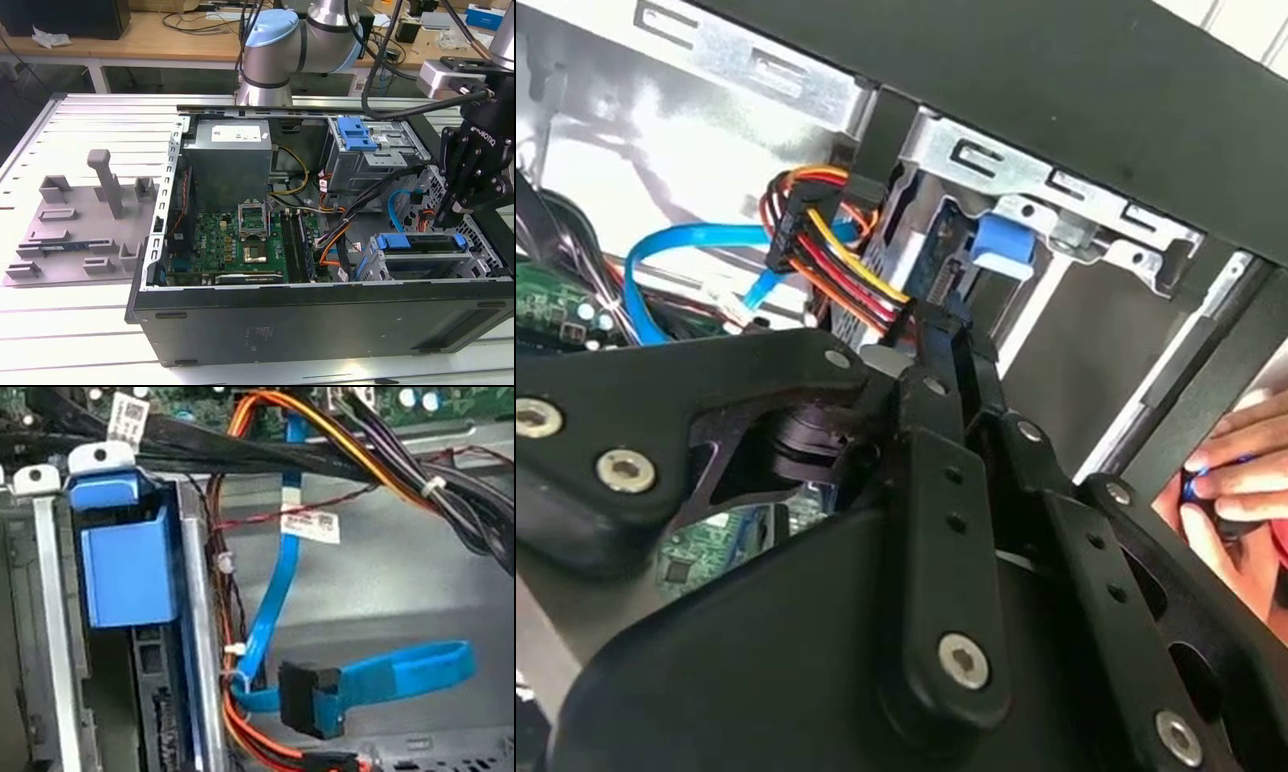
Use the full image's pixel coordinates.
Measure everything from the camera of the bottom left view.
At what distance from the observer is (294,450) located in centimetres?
26.9

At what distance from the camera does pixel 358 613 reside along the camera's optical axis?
0.343 metres

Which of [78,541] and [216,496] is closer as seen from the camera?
[78,541]

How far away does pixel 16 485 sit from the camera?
0.583 ft

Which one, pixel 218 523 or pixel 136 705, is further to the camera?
pixel 218 523

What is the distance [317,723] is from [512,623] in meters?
0.163

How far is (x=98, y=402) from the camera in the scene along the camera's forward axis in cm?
31.0

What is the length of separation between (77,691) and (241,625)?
0.136 metres

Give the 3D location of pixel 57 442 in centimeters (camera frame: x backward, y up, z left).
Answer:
(-26.3, 5.3, 7.6)

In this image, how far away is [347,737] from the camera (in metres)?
0.350

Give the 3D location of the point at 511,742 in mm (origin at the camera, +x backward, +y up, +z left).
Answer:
(-341, -73, -113)

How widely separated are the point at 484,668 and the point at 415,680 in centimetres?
14.0

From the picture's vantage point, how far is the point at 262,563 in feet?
1.112

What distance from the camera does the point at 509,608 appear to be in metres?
0.343

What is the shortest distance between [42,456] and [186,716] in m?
0.167

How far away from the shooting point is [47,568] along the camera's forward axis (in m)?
0.183

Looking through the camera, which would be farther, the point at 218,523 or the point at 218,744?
the point at 218,523

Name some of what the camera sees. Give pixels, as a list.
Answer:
- blue data cable (365,679)
